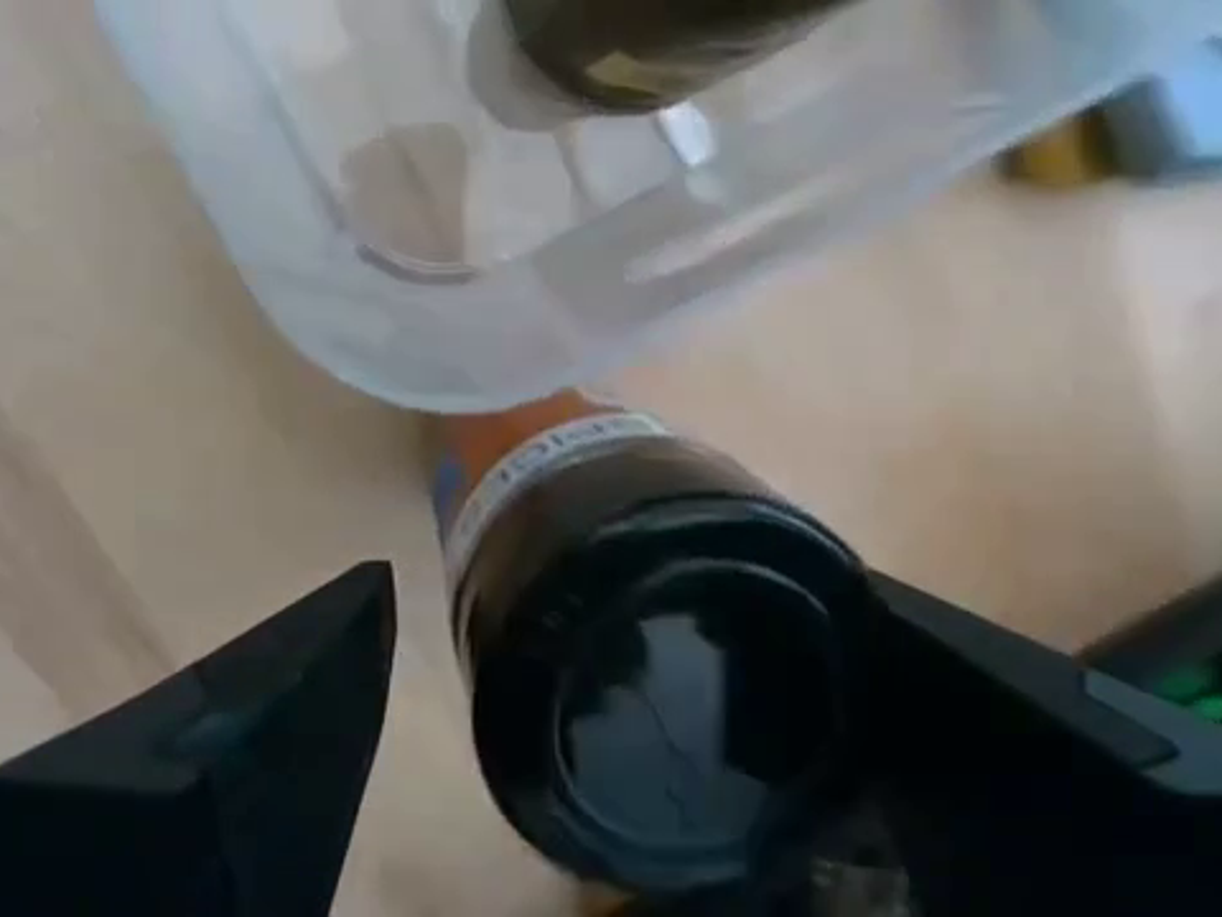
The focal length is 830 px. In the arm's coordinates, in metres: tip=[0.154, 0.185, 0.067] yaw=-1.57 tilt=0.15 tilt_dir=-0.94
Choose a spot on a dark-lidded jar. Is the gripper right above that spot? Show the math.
Dark-lidded jar: at (658, 676)
Where the gripper would land: (621, 598)
Error right in the picture ≈ -0.002 m
Error up in the picture ≈ 0.006 m (measured parallel to the ground, though from here the point appears below the landing spot)
Picture right, in the arm's axes = (cos(yaw), sin(yaw)) = (cos(-1.57), sin(-1.57)) = (0.001, -1.000)
Picture up, in the arm's axes = (-sin(yaw), cos(yaw)) = (1.000, 0.001)
Move = error right · picture right + error up · picture up = -0.002 · (0.001, -1.000) + 0.006 · (1.000, 0.001) = (0.006, 0.002) m
Target = tip + move = (0.154, 0.185) + (0.006, 0.002) = (0.160, 0.187) m
Distance to move = √(0.006² + 0.002²) = 0.006 m
Lined up (within 0.02 m)? 0.006 < 0.02, so yes
